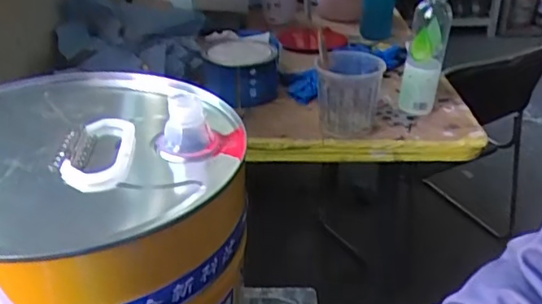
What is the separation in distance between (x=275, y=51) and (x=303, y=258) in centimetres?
116.5

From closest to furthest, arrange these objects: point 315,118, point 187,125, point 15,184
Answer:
point 15,184, point 187,125, point 315,118

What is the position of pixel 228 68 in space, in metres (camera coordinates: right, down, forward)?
(-0.077, -0.151, 1.004)

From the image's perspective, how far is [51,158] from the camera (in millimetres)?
393

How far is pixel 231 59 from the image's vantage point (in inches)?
39.85

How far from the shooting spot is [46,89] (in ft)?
1.623

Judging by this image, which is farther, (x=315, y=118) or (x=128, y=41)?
(x=128, y=41)

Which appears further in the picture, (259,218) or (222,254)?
(259,218)

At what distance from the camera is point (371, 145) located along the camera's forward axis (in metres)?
0.876

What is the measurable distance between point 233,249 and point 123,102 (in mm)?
180

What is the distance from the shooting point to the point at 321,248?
2088 mm

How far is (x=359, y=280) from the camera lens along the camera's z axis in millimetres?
2076

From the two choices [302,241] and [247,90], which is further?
[302,241]

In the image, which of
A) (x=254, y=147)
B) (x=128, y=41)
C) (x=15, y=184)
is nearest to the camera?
(x=15, y=184)

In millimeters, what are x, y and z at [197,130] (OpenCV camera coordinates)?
(-54, -16, 407)

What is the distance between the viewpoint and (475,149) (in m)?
0.890

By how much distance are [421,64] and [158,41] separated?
52.5 cm

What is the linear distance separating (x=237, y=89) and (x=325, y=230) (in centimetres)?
116.9

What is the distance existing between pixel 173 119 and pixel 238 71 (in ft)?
2.016

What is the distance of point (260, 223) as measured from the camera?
6.776 feet

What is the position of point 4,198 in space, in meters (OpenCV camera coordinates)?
(-0.172, 0.030, 0.358)

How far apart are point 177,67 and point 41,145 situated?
0.666 m

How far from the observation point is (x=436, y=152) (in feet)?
2.841
